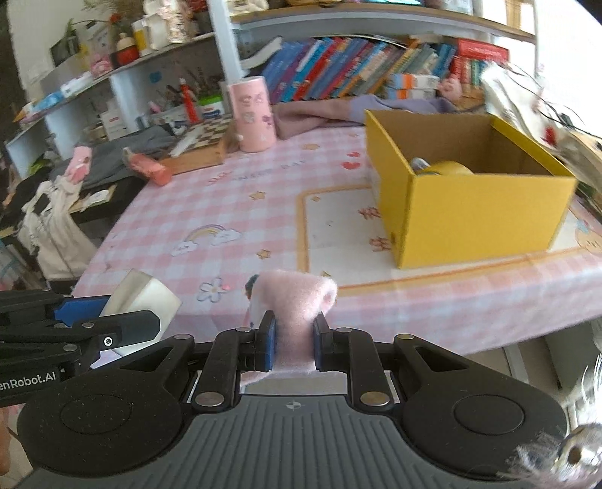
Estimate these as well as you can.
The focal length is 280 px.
the pink fuzzy glove at pixel (295, 301) distance from viewpoint ... 12.5 cm
point (120, 90) distance from viewpoint ... 67.8 cm
which farther point (227, 24) or point (420, 211) ... point (227, 24)
the wooden checkerboard at pixel (203, 141) vs point (466, 151) farther ... the wooden checkerboard at pixel (203, 141)
depth at the pink cylindrical container at pixel (252, 113) ... 52.3 cm
point (371, 69)/point (195, 237) farther from lens ... point (371, 69)
range the wooden checkerboard at pixel (203, 141) to the pink fuzzy glove at pixel (295, 301) ... 55.5 cm
